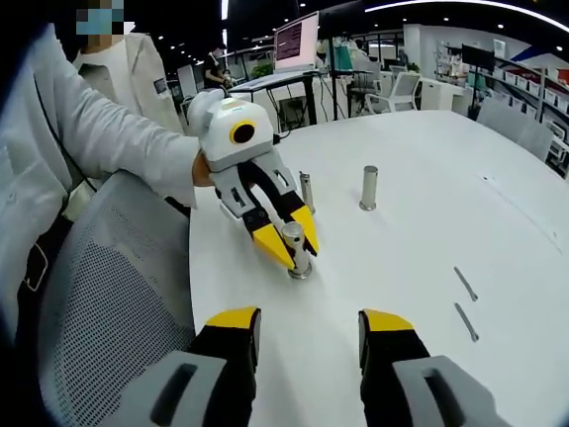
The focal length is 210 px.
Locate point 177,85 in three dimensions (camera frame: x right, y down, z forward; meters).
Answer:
(-2.804, -3.314, 4.161)

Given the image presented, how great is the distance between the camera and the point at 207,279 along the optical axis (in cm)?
24.8

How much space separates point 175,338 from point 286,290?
156mm

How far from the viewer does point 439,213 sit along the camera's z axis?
0.842 ft

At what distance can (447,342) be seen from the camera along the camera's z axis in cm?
12.7

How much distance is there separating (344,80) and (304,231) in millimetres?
2081

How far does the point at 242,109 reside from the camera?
183 mm

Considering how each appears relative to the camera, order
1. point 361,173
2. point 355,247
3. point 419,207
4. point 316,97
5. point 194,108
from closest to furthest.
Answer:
point 194,108 → point 355,247 → point 419,207 → point 361,173 → point 316,97

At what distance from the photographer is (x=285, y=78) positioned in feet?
1.90

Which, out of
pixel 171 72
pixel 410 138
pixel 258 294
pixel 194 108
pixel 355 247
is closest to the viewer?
pixel 194 108

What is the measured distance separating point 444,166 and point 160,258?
565 mm

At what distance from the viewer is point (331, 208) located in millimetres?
311

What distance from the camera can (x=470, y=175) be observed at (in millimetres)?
315

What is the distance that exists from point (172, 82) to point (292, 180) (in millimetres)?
5887

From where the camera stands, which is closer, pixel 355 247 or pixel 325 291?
pixel 325 291

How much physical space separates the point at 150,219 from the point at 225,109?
0.22m

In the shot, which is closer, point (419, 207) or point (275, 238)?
point (275, 238)

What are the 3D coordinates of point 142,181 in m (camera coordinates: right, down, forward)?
(-0.254, -0.060, 0.311)

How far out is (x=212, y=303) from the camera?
219mm

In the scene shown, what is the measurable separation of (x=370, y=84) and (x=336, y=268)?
3202 mm

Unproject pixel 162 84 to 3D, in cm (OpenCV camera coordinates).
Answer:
(-42.3, -44.3, 52.7)

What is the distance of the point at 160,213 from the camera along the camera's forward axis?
32.0cm

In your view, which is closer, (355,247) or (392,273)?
(392,273)
